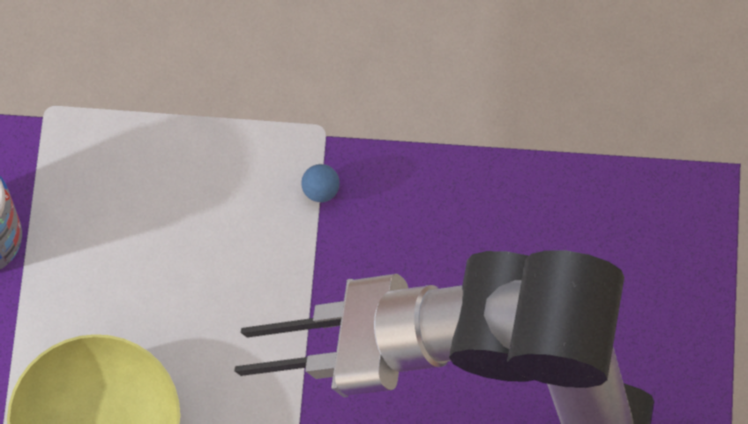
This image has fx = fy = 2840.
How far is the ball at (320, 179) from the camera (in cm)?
291.7
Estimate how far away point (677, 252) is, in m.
2.940
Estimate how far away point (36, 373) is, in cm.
286.0
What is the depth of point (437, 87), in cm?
395.9
